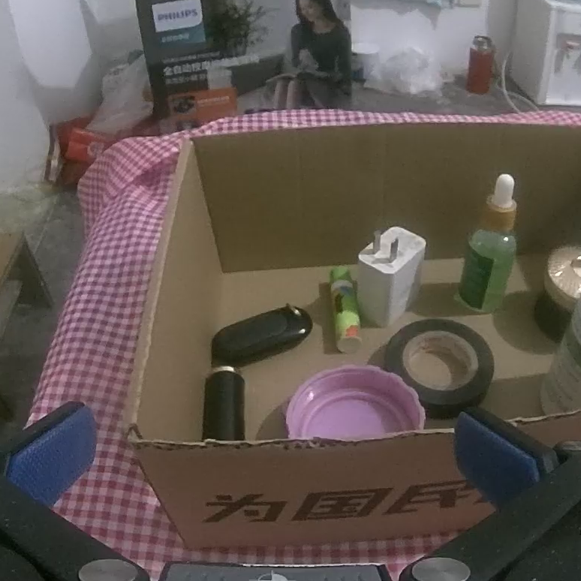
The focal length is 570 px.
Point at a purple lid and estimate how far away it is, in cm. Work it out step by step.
Position in the image: (355, 405)
Edge pixels: (287, 402), (420, 402)
Size in the image = 420 - 287 = 133 px
Real size ≈ 7.3 cm
Distance from the camera = focal length * real size / size in the image = 570 * 7.3 / 133 = 31.3 cm
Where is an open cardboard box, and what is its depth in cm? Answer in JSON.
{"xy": [168, 263], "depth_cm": 26.7}
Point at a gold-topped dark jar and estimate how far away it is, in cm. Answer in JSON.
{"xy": [566, 287], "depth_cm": 32.6}
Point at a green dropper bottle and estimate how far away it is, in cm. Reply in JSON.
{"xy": [490, 257], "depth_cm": 34.0}
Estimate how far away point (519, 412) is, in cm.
31.1
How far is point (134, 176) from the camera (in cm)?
50.7
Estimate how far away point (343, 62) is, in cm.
118.4
